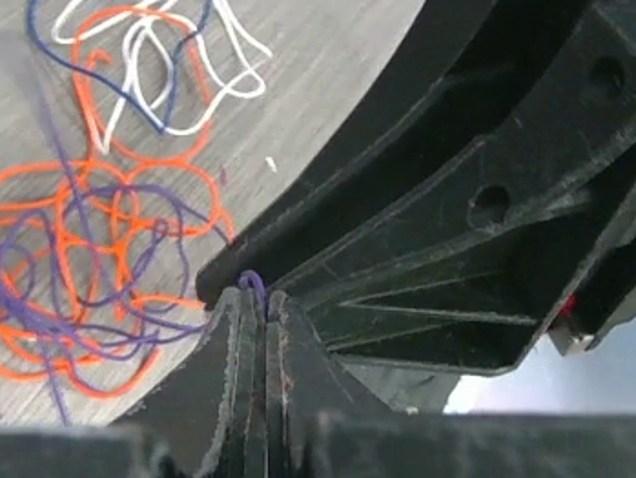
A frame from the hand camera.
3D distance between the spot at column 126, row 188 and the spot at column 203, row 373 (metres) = 0.236
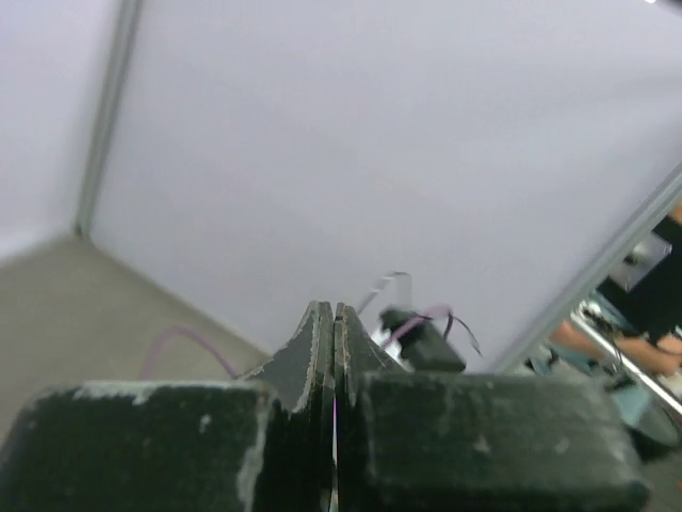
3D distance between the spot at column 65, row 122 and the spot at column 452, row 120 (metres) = 0.759
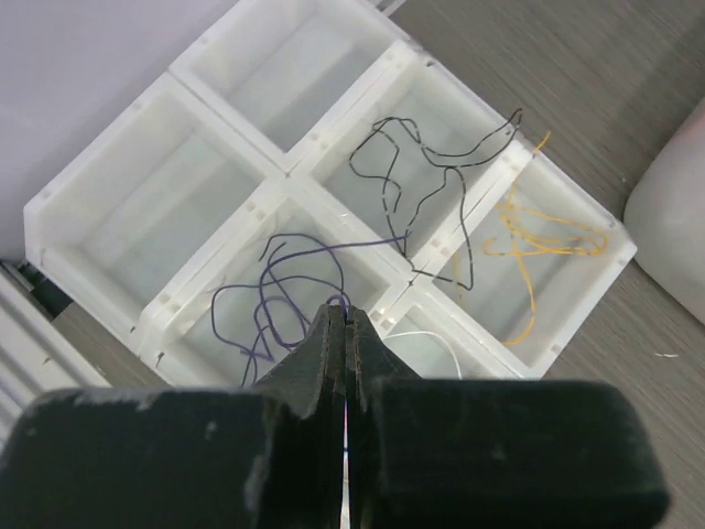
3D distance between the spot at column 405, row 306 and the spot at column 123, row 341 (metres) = 0.220
